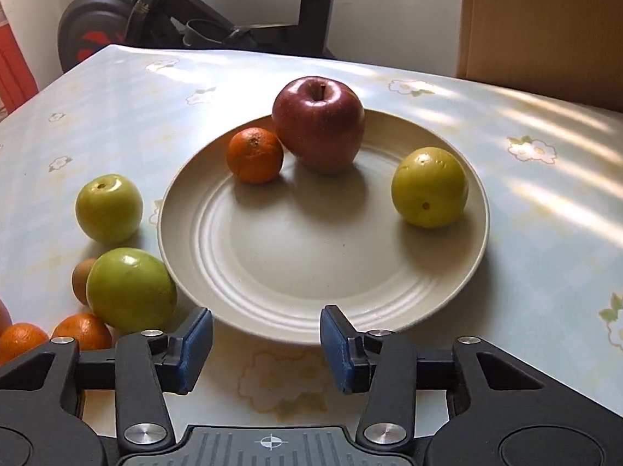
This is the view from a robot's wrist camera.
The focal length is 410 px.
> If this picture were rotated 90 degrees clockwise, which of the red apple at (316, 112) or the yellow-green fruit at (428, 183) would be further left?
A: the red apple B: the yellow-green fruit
B
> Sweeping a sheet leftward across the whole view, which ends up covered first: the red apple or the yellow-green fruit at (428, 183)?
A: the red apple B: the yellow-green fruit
B
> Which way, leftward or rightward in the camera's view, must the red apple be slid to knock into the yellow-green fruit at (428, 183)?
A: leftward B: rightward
B
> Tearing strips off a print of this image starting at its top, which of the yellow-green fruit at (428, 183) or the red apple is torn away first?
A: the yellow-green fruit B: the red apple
B
